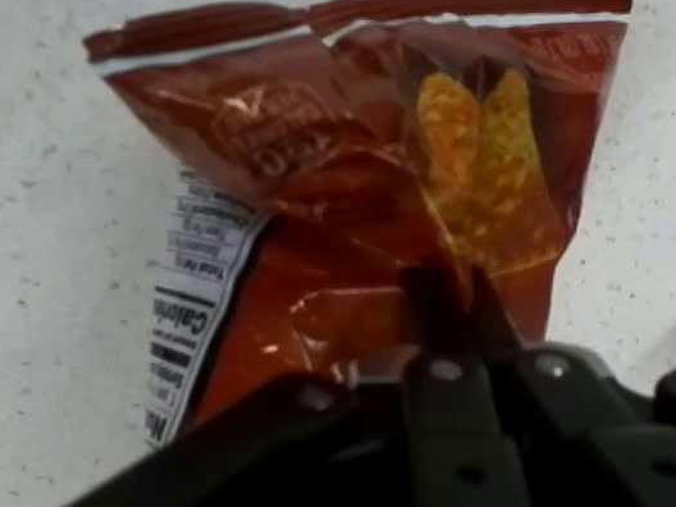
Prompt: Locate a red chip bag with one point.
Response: 332,123

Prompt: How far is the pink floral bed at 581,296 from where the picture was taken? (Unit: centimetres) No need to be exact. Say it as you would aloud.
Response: not visible

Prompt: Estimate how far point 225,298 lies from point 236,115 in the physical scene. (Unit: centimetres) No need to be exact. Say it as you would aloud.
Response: three centimetres

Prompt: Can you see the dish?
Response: no

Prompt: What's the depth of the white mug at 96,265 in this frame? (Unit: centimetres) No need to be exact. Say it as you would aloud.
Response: white mug not visible

